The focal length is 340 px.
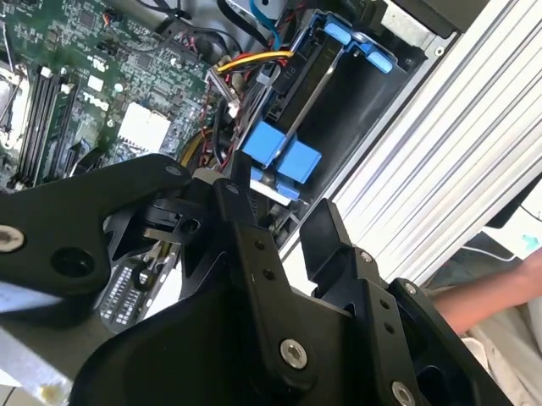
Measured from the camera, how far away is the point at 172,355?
0.200 ft

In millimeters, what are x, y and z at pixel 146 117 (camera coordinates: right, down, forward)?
(-131, -90, 353)

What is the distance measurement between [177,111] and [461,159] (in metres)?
0.342

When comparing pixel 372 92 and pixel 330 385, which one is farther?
pixel 372 92

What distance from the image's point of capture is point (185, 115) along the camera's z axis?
0.356 meters

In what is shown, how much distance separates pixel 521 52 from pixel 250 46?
285 millimetres

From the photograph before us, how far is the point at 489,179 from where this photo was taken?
423 millimetres

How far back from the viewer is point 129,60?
0.328m

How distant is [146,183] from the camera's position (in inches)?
3.70

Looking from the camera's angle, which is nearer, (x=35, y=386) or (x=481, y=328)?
(x=35, y=386)

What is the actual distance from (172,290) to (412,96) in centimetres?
23.4

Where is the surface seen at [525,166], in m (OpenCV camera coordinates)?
(0.318, -0.045, 0.413)

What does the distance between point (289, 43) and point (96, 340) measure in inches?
8.74

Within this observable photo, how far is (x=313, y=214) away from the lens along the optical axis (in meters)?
0.156

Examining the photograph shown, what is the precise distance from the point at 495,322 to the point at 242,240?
37.36 inches

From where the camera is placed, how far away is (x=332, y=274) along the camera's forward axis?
0.398ft

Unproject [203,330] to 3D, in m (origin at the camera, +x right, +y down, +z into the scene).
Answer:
(-0.014, 0.026, 0.068)

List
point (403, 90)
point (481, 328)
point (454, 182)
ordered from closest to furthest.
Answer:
point (403, 90), point (454, 182), point (481, 328)

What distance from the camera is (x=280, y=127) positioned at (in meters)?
0.227

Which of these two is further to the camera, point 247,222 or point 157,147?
point 157,147

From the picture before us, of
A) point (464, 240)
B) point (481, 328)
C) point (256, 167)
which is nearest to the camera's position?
point (256, 167)

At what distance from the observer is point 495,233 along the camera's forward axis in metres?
0.602

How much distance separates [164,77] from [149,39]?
0.036 m
